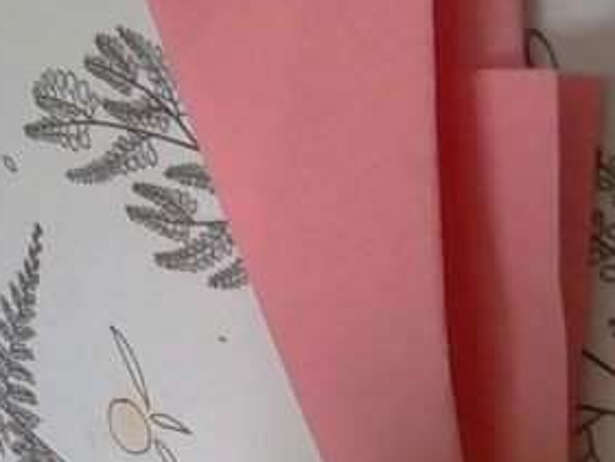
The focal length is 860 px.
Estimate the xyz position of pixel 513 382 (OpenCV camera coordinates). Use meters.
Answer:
(0.018, 0.013, 0.075)

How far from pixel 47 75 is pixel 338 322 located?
0.183 ft

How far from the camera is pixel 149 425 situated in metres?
0.112

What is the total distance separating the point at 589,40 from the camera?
0.229ft

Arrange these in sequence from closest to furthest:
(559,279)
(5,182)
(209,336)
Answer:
(559,279), (209,336), (5,182)

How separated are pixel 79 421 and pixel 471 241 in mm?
72

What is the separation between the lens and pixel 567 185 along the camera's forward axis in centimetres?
7.1

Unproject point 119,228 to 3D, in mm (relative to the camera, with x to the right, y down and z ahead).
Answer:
(-24, 0, 111)

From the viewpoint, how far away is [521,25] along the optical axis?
2.86 inches

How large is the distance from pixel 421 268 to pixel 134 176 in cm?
4.4

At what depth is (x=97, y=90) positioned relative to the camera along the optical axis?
109 mm

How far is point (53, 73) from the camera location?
0.115 metres

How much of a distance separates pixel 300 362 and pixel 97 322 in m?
0.038

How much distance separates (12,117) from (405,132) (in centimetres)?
6.7

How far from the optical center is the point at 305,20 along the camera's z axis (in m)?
0.083

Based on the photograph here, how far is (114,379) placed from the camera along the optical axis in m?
0.116

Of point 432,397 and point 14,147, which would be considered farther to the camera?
point 14,147

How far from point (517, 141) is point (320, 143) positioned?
0.020 m

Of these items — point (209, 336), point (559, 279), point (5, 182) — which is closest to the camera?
point (559, 279)

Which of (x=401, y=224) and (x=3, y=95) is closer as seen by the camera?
(x=401, y=224)

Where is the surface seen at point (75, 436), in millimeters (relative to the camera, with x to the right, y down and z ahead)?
(-34, 30, 124)

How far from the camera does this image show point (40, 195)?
120 millimetres

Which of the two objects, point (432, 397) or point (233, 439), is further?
point (233, 439)
